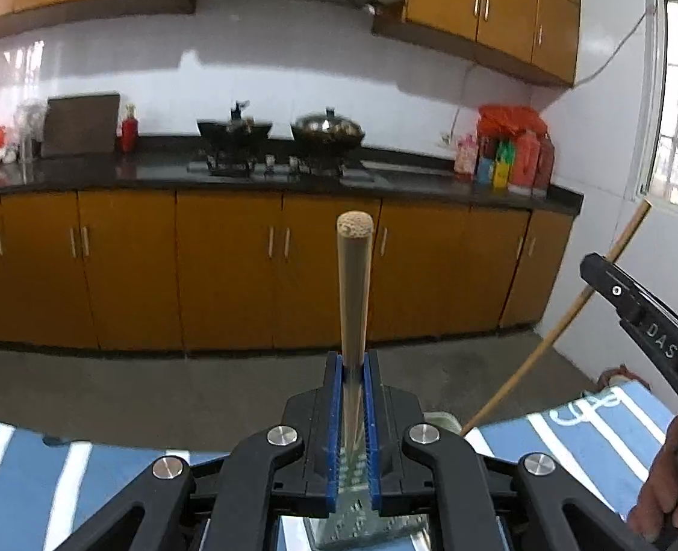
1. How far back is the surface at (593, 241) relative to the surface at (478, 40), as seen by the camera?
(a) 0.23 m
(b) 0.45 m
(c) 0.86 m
a
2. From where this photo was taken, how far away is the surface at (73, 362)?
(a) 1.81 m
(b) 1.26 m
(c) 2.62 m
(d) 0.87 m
b
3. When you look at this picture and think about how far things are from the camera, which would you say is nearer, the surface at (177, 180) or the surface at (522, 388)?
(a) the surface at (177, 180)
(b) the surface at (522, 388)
a
